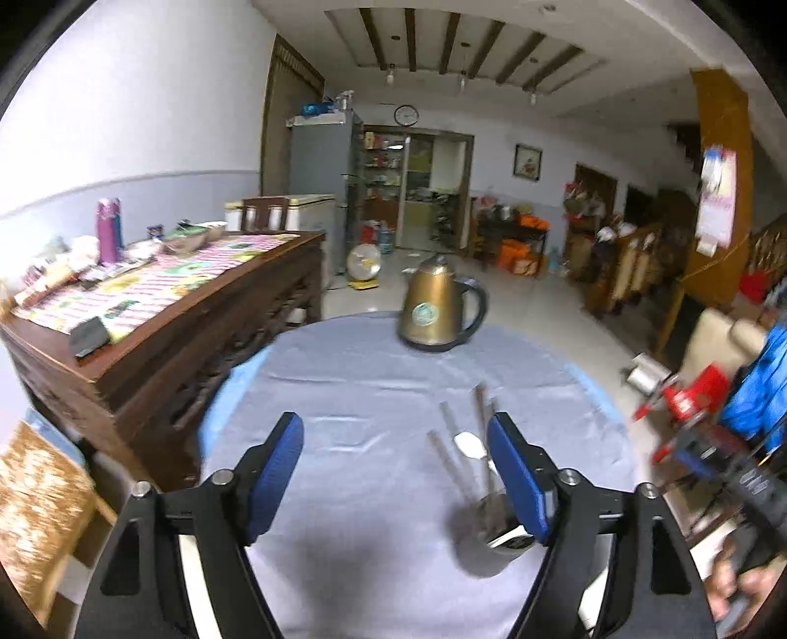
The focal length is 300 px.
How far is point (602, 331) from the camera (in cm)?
256.6
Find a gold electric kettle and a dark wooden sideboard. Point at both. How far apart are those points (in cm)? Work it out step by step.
Gold electric kettle: at (433, 313), depth ≈ 70.5 cm
Dark wooden sideboard: at (137, 398), depth ≈ 30.3 cm
Gap in the image plane ≈ 47.2 cm
Depth gap = 70.5 - 30.3 = 40.2 cm
Total distance = √(gap in the image plane² + depth gap²) = √(47.2² + 40.2²) = 62.0 cm
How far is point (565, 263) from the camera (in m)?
4.446
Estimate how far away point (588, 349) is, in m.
2.193
